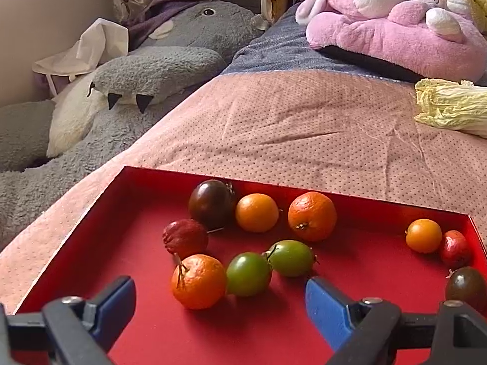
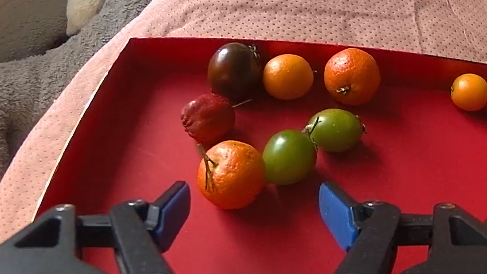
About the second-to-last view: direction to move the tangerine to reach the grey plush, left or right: left
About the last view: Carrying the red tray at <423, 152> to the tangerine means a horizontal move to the left in the frame.
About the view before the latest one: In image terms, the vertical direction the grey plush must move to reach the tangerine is down.
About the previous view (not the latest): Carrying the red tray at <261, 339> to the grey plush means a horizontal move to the left in the frame.
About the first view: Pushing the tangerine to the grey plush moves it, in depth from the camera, farther
